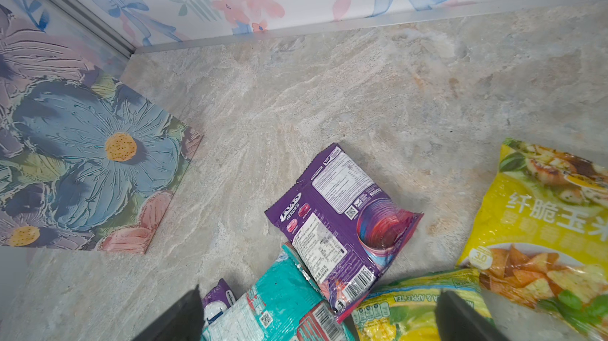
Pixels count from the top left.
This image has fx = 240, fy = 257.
**You're looking through the wrist camera. How would you move to aim straight at the teal packet near [277, 339], in mm?**
You'd go 42 millimetres to the left and 176 millimetres down.

**How far forward until the jaws are level with the teal packet near [277, 339], in mm?**
88 millimetres or so.

**Is the yellow chips packet near [578, 229] on the left or right of the gripper as seen in the photo?**
Right, no doubt.

**How far forward along the approach axis does the purple packet near [348, 230] sit relative to the gripper's fingertips, in mm?**
147 millimetres from the fingertips.

**left or right of the gripper, the purple packet near [348, 230]?**
The answer is right.

**Determine if the end effector, advanced 38 millimetres along its pointing direction, would still be short of the yellow chips packet near [578, 229]. Return a boolean.**
true

